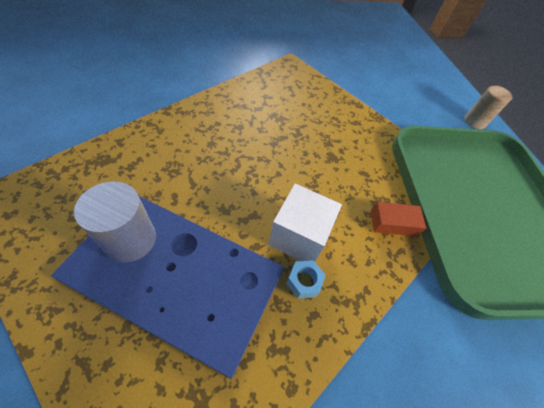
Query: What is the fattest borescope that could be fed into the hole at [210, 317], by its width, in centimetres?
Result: Around 0.7 cm
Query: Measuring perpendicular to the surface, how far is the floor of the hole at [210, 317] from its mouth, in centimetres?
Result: Around 0.6 cm
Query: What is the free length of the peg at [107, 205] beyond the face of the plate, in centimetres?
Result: Around 6.3 cm
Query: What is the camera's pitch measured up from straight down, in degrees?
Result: Around 34°
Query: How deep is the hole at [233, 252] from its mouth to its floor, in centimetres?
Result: Around 0.4 cm
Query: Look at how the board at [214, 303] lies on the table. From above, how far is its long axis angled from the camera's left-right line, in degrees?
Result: Around 25°
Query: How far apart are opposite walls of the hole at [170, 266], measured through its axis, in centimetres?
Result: Around 0.9 cm
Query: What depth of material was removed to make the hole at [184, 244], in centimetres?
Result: Around 0.9 cm
